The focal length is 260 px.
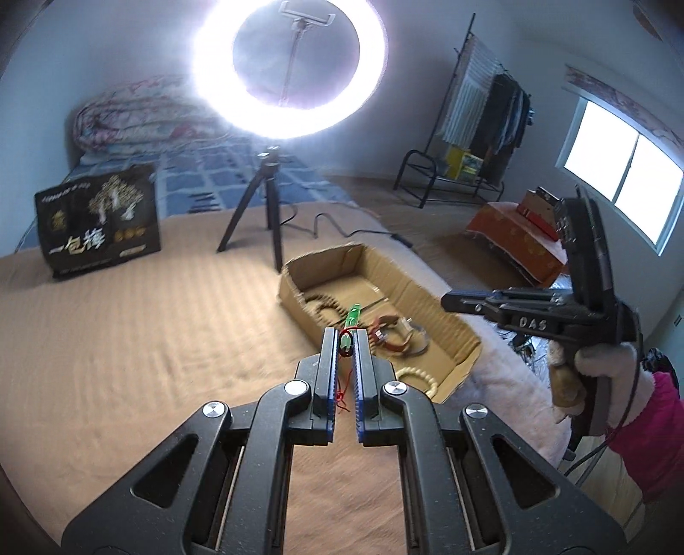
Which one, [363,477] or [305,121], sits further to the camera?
[305,121]

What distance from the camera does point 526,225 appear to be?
1.42 meters

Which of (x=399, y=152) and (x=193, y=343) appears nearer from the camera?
(x=193, y=343)

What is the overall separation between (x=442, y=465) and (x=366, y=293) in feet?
1.25

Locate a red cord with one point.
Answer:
(340, 396)

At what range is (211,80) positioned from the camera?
0.24 metres

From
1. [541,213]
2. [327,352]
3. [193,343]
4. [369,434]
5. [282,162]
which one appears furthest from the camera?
[541,213]

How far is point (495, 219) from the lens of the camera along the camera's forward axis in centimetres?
148.2

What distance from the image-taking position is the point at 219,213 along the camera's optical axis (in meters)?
0.52

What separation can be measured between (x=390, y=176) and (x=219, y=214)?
1999mm

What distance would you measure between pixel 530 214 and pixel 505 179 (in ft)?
4.50

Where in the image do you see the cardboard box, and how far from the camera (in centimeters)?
(461,337), 34.8 centimeters

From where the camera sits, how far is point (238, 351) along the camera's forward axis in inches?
11.49

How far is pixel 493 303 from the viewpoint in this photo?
18.0 centimetres

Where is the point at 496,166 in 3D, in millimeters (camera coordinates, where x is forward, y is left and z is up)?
(2111, -1487, 1005)

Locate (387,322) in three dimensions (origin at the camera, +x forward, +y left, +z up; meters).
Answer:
(0.382, -0.066, -0.078)

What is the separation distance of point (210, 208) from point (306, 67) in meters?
0.39

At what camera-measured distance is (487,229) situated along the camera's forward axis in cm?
153.7

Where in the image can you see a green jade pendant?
[347,340]

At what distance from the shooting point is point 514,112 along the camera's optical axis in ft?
5.29
